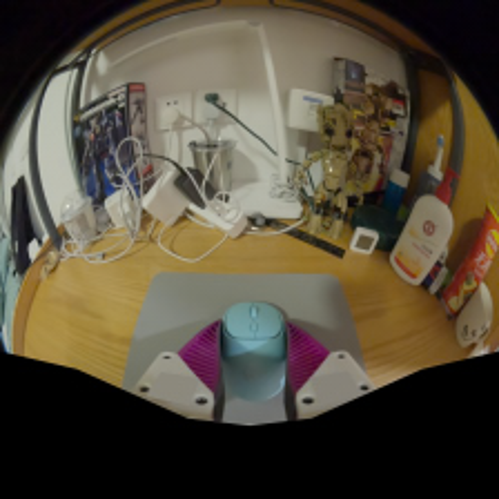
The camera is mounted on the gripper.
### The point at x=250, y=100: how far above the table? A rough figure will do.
approximately 22 centimetres

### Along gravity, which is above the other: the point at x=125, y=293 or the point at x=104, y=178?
the point at x=104, y=178

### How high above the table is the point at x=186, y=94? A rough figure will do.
approximately 24 centimetres

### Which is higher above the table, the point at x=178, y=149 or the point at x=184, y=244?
the point at x=178, y=149

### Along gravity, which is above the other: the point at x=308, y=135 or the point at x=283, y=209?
the point at x=308, y=135

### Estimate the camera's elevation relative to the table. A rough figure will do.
approximately 20 centimetres

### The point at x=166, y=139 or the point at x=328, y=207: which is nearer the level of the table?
the point at x=328, y=207

